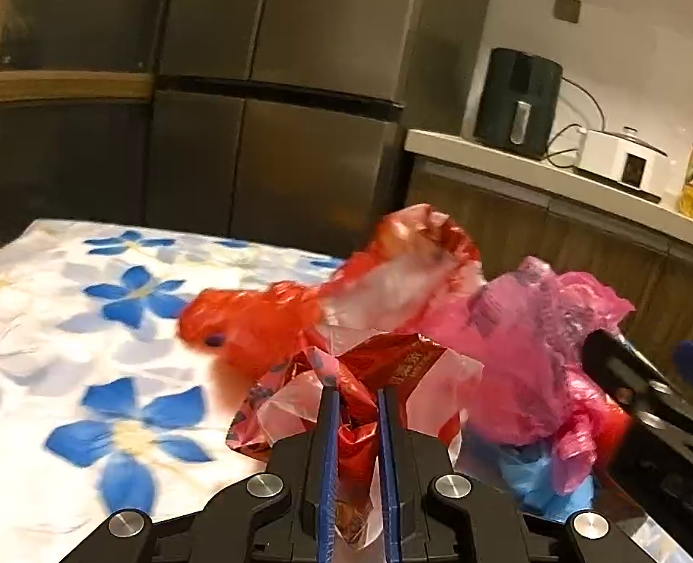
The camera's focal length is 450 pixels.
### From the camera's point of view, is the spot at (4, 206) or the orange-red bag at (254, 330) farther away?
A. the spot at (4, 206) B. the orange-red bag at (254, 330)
A. the spot at (4, 206)

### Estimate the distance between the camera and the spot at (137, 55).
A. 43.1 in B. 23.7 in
A. 43.1 in

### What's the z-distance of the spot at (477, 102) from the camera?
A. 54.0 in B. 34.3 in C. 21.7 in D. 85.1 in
A. 54.0 in

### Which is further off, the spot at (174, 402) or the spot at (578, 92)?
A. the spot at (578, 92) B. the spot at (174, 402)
A. the spot at (578, 92)

